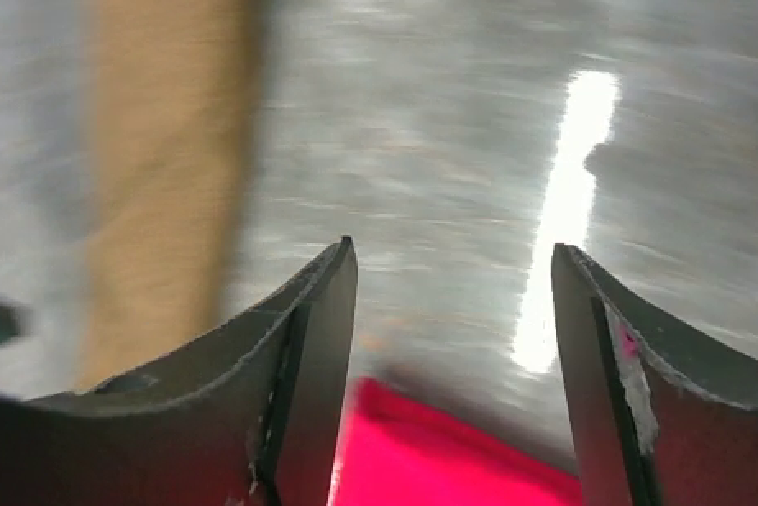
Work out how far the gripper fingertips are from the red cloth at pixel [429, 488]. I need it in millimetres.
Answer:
123
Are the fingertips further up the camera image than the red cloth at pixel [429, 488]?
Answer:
yes
